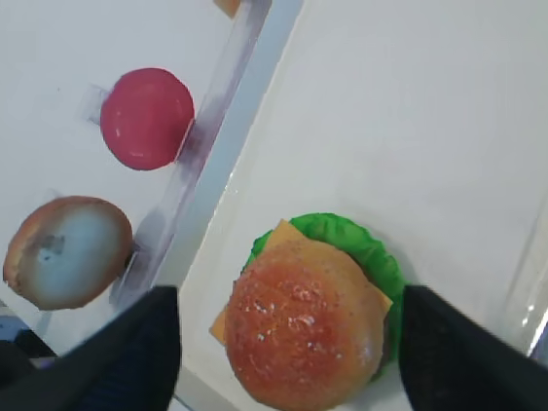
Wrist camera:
How far is it from the fingertips to the bun @ (68, 250)?
[A] 29.1 centimetres [B] 7.2 centimetres [C] 18.2 centimetres [D] 11.4 centimetres

[A]

